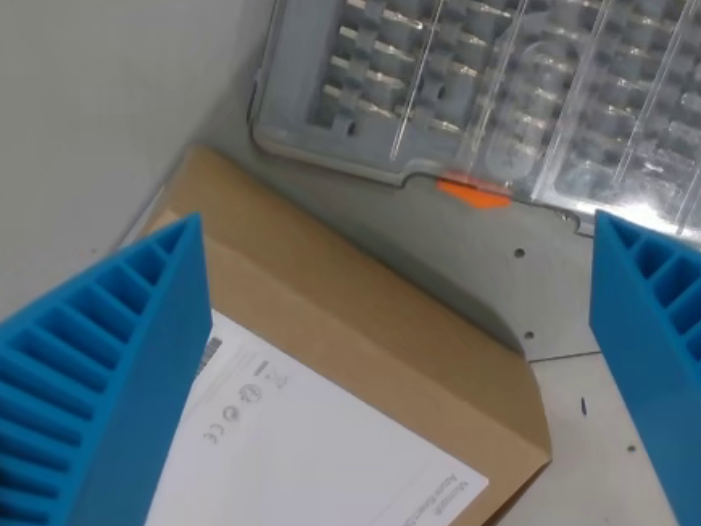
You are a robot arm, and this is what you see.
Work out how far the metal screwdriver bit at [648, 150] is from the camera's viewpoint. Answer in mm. Approximately 326 millimetres.
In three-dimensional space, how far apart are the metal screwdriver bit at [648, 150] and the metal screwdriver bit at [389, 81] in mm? Approximately 90 millimetres.
